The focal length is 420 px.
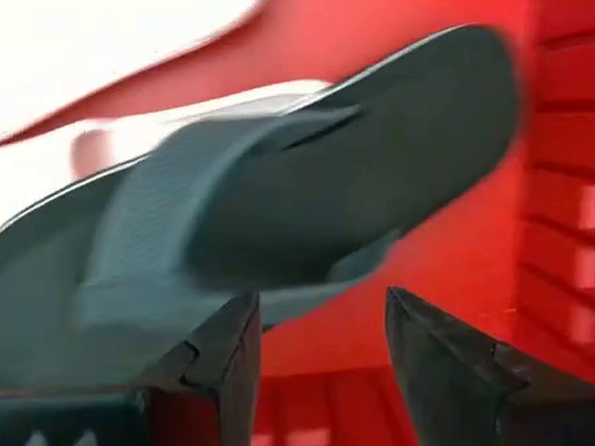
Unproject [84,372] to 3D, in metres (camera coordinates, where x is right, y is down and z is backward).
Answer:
(-0.118, 0.083, -0.226)

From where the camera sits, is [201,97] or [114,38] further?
[201,97]

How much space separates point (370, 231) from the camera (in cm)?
23.1

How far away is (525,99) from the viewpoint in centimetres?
23.3

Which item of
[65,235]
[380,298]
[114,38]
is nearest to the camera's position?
[114,38]

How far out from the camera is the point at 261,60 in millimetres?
231

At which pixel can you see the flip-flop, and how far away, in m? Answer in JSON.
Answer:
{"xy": [256, 186], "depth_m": 0.206}

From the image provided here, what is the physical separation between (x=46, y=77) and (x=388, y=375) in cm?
25.2

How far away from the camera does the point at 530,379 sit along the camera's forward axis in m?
0.062

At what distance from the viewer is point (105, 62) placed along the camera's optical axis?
192 millimetres

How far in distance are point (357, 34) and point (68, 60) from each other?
14.7 centimetres

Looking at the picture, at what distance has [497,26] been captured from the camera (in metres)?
0.233

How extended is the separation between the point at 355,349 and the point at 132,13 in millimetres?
228

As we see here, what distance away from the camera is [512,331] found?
11.01 inches

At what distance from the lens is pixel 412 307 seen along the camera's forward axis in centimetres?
9.3

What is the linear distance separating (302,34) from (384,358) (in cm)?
20.5

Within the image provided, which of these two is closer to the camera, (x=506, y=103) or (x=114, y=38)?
(x=114, y=38)

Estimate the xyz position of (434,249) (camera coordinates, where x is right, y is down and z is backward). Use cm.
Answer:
(8.6, 1.7, -26.5)
